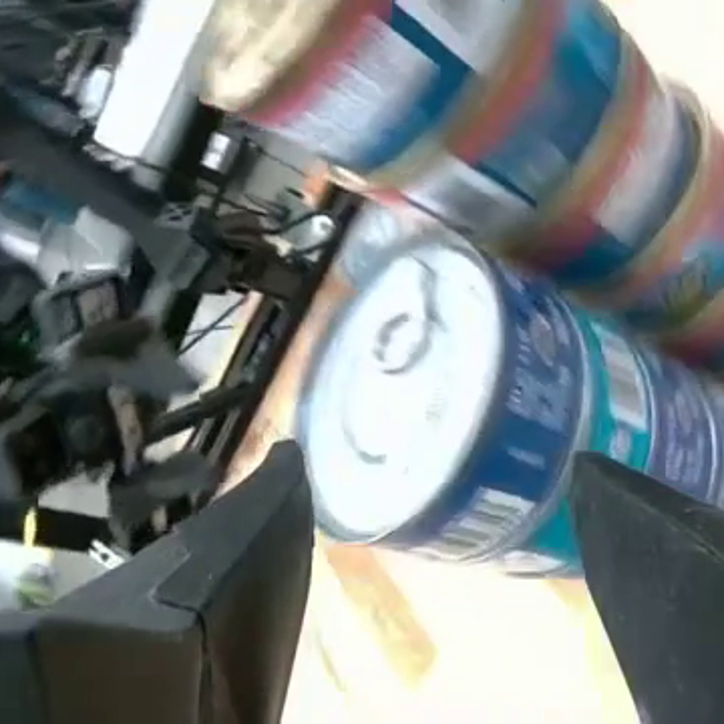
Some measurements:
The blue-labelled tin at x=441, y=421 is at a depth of 148 mm.
